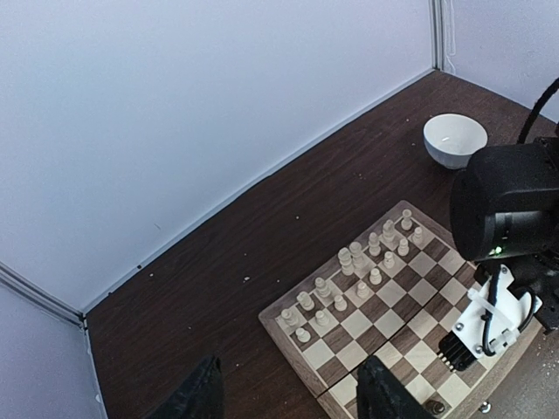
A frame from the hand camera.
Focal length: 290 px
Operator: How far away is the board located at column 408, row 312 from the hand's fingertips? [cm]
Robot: Something like 29.6cm.
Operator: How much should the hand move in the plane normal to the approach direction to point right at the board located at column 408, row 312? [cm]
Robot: You'd move 15.0cm to the right and 16.1cm down.
